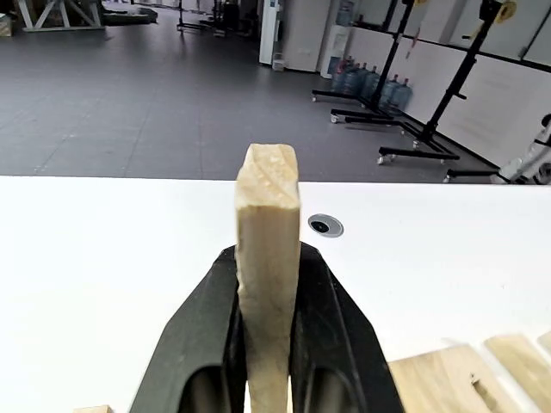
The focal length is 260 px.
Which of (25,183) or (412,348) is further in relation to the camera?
(25,183)

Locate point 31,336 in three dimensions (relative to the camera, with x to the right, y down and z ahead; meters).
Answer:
(-0.221, 0.101, 0.234)

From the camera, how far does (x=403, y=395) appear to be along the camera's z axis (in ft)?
0.703

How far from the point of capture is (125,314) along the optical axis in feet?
0.863

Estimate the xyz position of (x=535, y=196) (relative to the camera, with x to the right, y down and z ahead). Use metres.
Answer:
(0.607, -0.068, 0.605)

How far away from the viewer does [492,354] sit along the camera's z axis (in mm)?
279

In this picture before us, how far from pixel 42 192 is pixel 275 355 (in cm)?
46.8

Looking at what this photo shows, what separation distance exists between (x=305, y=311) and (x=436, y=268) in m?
0.390

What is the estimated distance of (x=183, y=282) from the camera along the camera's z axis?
30.0 centimetres

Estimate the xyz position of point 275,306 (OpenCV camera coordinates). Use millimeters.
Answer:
(0, 19, 62)

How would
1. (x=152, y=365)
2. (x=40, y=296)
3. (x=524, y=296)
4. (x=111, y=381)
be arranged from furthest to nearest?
1. (x=524, y=296)
2. (x=40, y=296)
3. (x=111, y=381)
4. (x=152, y=365)

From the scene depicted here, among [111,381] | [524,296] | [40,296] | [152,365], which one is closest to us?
[152,365]

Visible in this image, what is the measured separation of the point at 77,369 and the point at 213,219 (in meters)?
0.227

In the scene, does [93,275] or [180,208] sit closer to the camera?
[93,275]

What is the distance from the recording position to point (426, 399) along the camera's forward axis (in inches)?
8.43

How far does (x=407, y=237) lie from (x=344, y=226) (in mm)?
103

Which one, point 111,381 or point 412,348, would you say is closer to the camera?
point 111,381

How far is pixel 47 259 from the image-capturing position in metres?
0.298

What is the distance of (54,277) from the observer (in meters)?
0.282

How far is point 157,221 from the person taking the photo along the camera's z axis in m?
0.370

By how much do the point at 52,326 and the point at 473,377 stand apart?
39.0 centimetres

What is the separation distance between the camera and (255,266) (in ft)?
0.190
